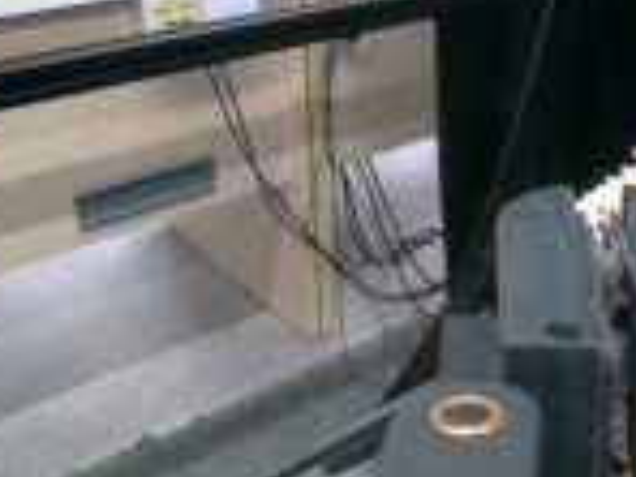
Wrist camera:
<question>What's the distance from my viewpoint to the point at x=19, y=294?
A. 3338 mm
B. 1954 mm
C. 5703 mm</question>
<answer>B. 1954 mm</answer>
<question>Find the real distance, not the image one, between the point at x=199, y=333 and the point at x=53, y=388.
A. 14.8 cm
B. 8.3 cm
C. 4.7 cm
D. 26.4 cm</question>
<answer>D. 26.4 cm</answer>
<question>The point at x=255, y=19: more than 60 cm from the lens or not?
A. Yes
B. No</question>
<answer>A. Yes</answer>
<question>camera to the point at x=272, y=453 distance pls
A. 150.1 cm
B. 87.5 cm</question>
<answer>A. 150.1 cm</answer>
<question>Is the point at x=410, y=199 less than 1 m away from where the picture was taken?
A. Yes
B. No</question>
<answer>B. No</answer>
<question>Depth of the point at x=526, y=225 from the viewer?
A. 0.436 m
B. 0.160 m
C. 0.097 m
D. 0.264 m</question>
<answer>C. 0.097 m</answer>
